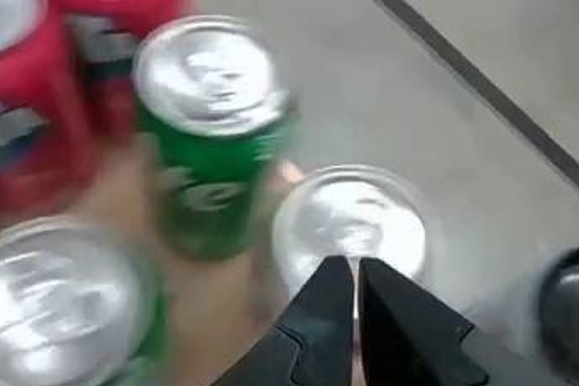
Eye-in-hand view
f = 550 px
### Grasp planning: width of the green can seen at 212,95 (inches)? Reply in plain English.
The green can seen at 212,95 is approximately 2.1in in width.

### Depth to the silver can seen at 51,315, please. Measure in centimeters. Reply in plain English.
Relative to the camera, the silver can seen at 51,315 sits at a depth of 15.4cm.

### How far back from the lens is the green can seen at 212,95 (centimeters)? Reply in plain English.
The camera sees the green can seen at 212,95 at a depth of 19.3cm.

